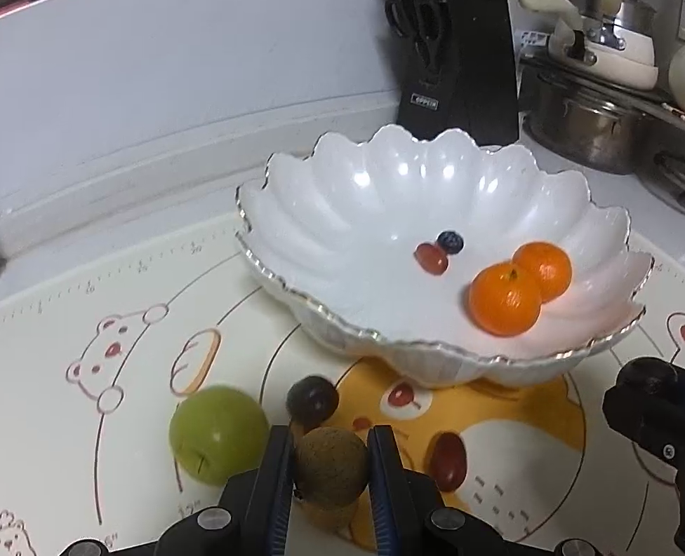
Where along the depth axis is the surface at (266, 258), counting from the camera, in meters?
0.262 m
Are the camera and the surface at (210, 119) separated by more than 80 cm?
Nope
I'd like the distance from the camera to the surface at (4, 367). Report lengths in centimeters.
24.8 cm
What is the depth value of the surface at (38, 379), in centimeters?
24.1 cm
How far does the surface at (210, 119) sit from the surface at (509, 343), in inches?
15.0 in
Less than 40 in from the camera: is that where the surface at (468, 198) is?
Yep
